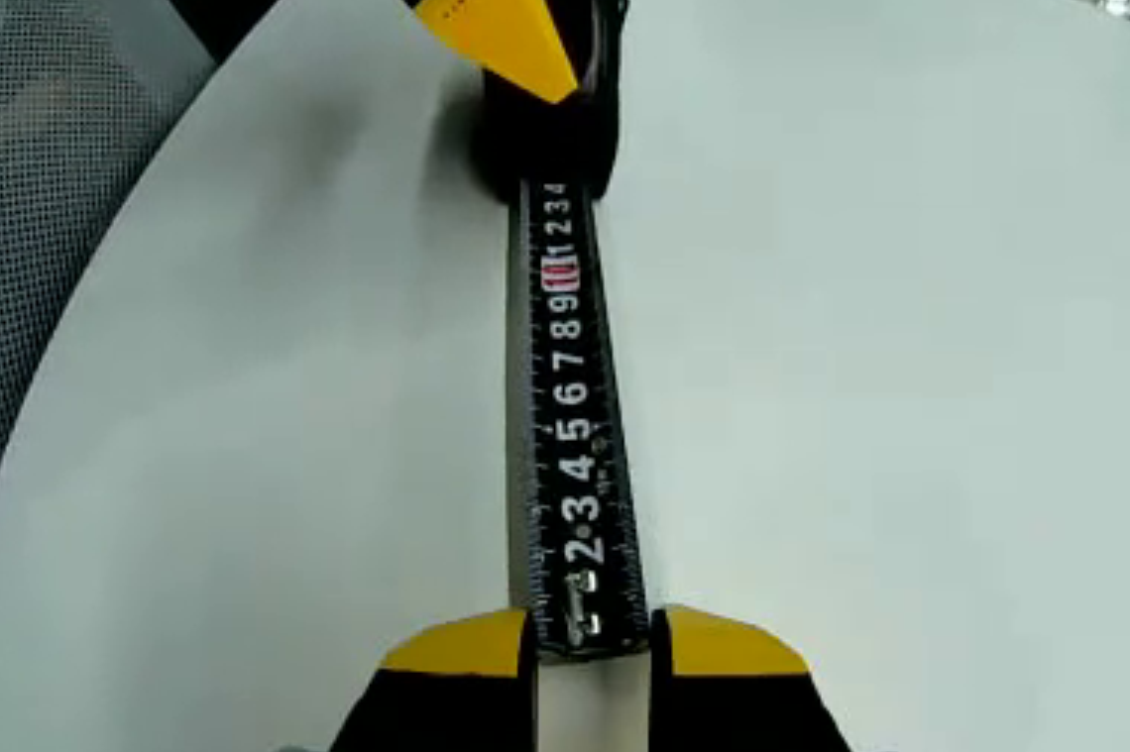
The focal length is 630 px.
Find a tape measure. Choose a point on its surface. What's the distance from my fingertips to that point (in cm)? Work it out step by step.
Where the fingertips would meet: pixel (618, 585), depth: about 12.5 cm
Tape measure: pixel (584, 595), depth: about 11.3 cm
Forward = object depth - fingertip depth = 11.3 - 12.5 = -1.2 cm
Right of the fingertips: about -0.7 cm
Down from the fingertips: about -0.4 cm
Distance = sqrt(forward^2 + right^2 + down^2) = sqrt((-1.2)^2 + (-0.7)^2 + (-0.4)^2) = 1.4 cm
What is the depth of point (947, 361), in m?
0.177
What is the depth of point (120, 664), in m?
0.102
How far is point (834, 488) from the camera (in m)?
0.149
